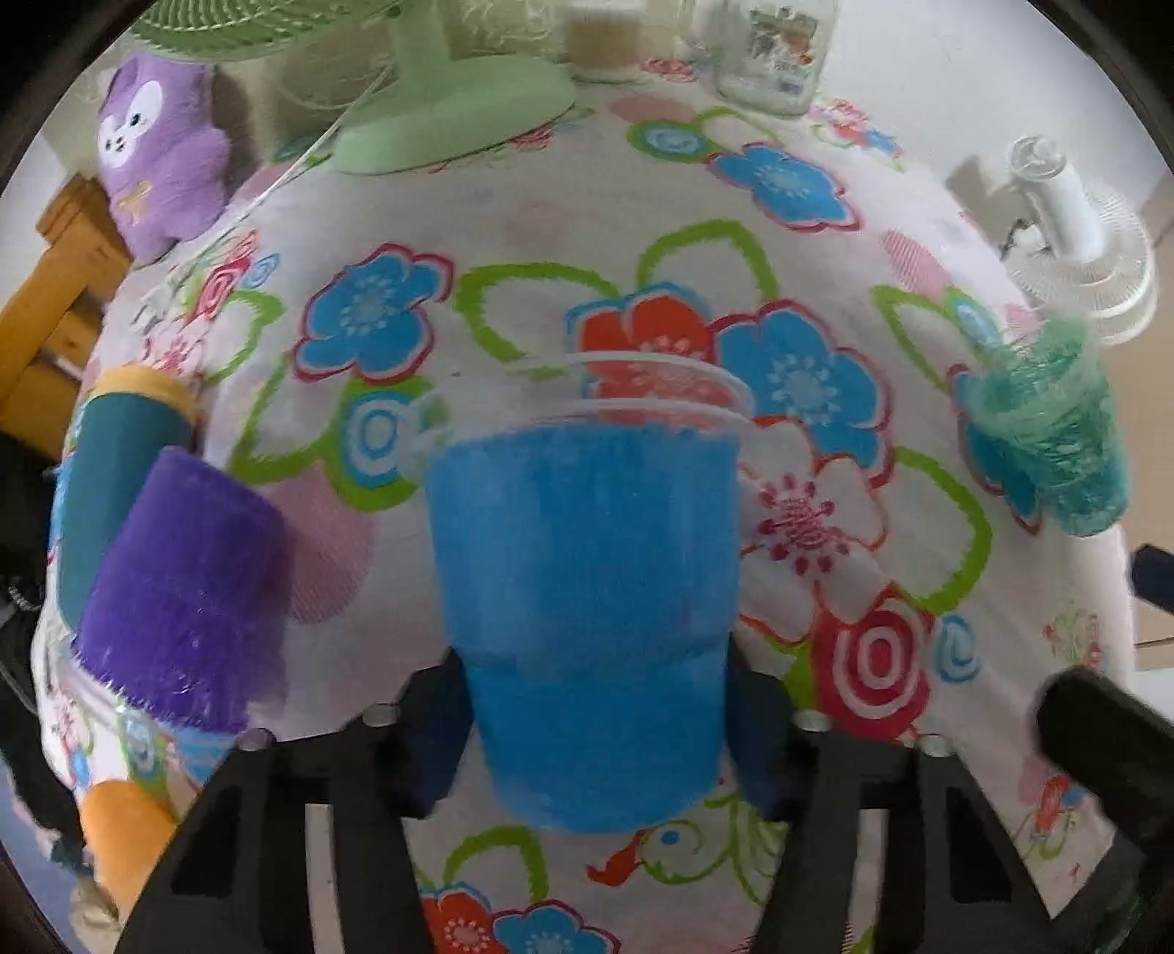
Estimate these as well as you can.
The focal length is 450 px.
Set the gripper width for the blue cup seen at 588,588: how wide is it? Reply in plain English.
The breadth of the blue cup seen at 588,588 is about 59 mm.
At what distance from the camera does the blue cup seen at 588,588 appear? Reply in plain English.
The camera is separated from the blue cup seen at 588,588 by 73 mm.
